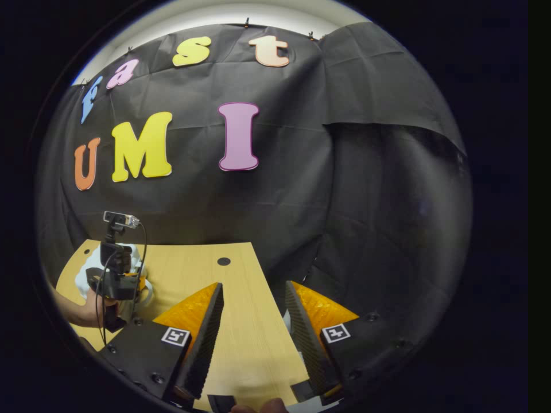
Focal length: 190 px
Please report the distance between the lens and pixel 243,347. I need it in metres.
0.362 m
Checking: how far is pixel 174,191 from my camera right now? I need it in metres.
0.750 m
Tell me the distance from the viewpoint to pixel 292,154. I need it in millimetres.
866 mm
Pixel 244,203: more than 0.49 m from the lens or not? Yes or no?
yes
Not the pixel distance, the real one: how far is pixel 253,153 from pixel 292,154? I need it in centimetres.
18.5 cm
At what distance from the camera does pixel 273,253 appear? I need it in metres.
0.994 m
